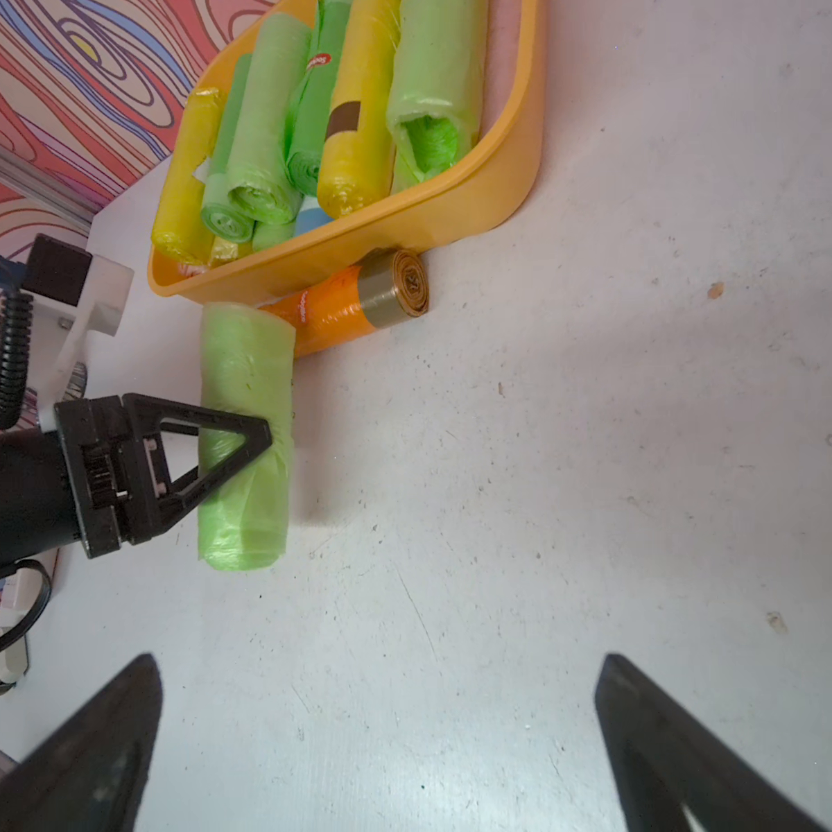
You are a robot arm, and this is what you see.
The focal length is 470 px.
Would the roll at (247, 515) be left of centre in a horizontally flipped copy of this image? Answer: no
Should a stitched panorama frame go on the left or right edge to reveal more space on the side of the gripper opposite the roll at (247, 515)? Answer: right
